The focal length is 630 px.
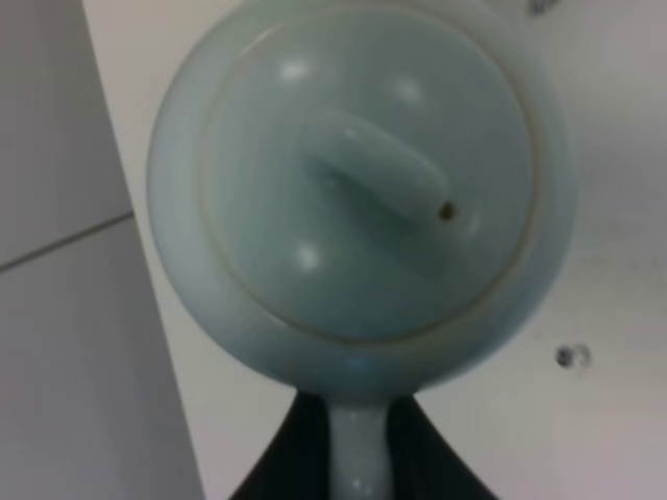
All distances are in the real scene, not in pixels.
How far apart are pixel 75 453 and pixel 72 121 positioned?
0.677 feet

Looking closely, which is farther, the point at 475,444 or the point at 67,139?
the point at 67,139

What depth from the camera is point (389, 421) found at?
10.6cm

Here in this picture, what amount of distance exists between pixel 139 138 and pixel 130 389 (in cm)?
16.7

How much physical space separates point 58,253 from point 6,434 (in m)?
0.111

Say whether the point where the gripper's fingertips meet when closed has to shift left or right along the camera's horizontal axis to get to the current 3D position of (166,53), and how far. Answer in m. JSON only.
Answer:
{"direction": "left", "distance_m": 0.079}

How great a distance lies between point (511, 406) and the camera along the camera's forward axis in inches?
10.94

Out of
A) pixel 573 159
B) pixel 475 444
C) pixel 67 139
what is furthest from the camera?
pixel 67 139

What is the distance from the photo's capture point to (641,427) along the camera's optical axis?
25.8 centimetres

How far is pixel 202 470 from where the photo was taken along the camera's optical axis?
0.362 meters

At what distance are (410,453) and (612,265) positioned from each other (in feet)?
0.566

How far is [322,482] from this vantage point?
9.8cm

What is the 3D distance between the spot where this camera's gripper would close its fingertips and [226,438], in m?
0.243

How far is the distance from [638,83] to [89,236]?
323mm

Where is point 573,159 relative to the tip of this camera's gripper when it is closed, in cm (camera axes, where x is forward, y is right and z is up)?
(10.1, 8.0, 6.4)

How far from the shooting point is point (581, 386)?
0.262 meters

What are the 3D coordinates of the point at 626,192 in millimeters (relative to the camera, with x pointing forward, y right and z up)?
(227, 103, 22)

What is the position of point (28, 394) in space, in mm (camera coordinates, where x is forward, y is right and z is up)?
(383, -186, -84)

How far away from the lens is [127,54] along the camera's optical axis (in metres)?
0.288

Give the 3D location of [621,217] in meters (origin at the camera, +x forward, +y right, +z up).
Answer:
(0.231, 0.103, 0.014)

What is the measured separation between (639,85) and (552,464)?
163mm

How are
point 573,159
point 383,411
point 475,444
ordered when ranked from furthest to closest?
point 475,444 > point 573,159 > point 383,411

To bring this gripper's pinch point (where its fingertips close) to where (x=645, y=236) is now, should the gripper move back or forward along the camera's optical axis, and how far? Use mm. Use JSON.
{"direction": "forward", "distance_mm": 107}

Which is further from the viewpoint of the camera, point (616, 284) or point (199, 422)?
point (199, 422)

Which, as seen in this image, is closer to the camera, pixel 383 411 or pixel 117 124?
pixel 383 411

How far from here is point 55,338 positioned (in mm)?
389

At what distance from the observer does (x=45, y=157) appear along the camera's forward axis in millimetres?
384
